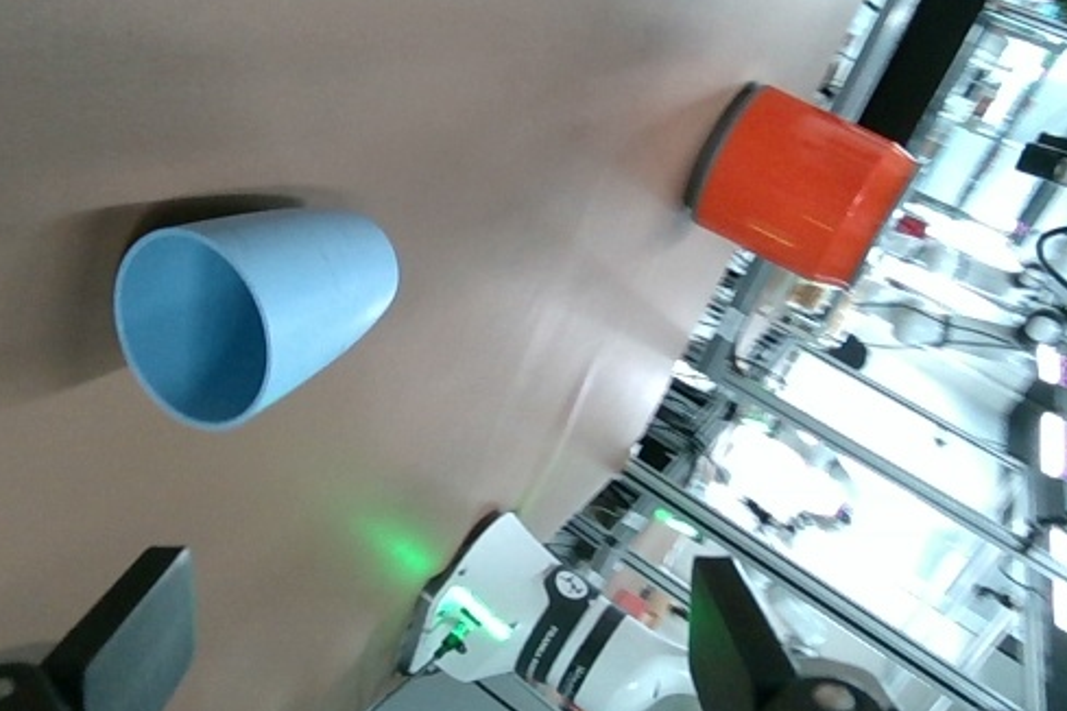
Report the longest visible dimension of the light-blue cup.
Options: 182 mm | 119 mm | 78 mm
119 mm

the light-blue cup how wide
Options: 35 mm | 72 mm | 17 mm
72 mm

